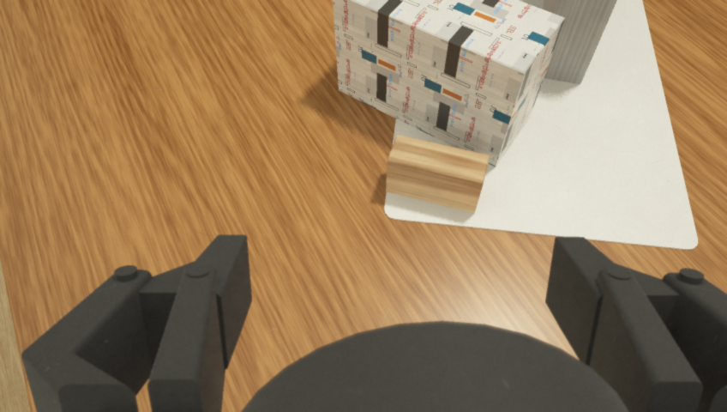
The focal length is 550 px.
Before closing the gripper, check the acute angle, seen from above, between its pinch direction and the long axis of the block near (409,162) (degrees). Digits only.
17
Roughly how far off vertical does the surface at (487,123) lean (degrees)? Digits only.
0
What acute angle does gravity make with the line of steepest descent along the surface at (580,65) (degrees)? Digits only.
0
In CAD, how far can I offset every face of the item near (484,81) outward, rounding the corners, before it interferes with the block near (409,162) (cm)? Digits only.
2
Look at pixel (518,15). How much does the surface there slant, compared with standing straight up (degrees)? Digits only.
90
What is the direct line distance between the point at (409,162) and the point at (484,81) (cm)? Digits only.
7
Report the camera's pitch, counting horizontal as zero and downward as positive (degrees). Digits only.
57
